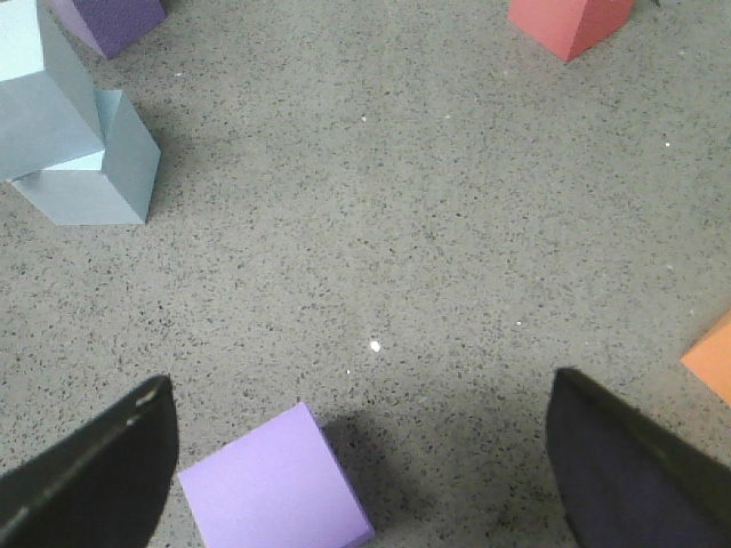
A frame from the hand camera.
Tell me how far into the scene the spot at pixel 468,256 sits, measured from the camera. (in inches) Close to 13.6 inches.
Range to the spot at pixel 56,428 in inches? Looks like 12.3 inches.
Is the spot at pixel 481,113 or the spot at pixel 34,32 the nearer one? The spot at pixel 34,32 is closer to the camera.
